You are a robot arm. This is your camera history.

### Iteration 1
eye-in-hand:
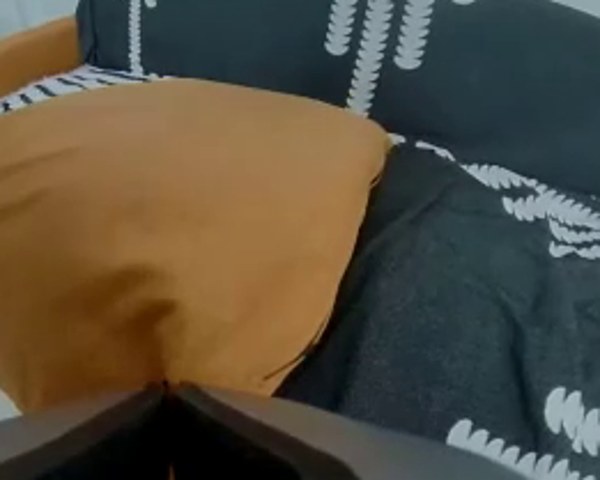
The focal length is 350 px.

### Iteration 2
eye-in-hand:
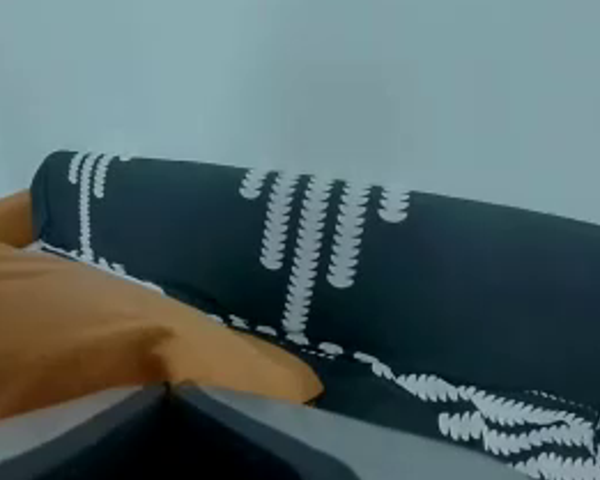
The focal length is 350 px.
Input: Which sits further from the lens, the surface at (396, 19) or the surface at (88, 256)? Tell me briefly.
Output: The surface at (88, 256) is more distant.
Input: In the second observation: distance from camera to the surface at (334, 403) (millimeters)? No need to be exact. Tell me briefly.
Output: Looks like 583 mm.
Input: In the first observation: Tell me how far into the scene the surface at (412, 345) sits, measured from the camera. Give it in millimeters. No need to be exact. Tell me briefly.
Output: Somewhere near 343 mm.
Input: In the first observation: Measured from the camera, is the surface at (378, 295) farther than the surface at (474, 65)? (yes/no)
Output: No.
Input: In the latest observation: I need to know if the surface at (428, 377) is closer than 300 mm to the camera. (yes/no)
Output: No.
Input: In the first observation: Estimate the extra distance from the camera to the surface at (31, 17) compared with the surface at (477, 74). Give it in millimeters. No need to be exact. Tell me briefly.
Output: 462 mm, approximately.
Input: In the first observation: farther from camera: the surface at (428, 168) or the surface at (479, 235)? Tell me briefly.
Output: My answer is the surface at (428, 168).
